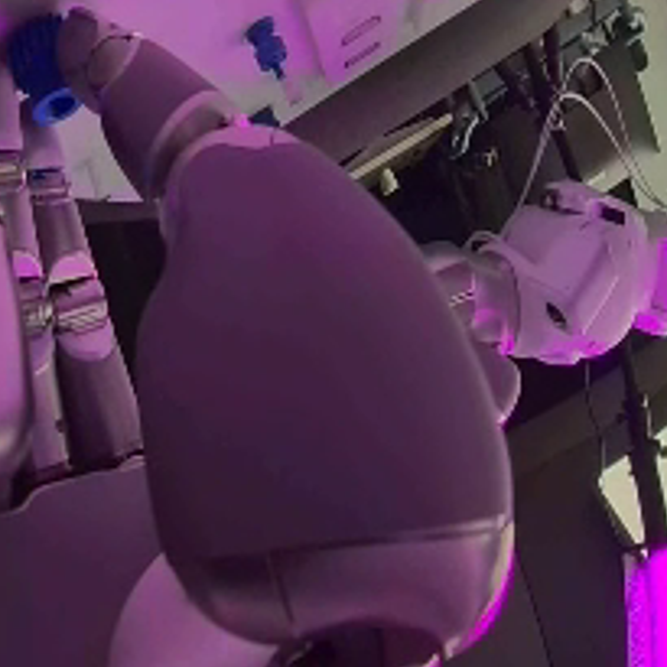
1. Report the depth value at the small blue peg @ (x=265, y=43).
about 16.4 cm
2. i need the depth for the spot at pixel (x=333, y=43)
about 20.9 cm
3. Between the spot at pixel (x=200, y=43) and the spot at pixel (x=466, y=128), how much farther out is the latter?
about 129.4 cm
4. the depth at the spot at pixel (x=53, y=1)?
about 8.3 cm
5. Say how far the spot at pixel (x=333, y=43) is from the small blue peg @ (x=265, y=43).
about 5.8 cm
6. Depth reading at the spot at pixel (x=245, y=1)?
about 14.1 cm
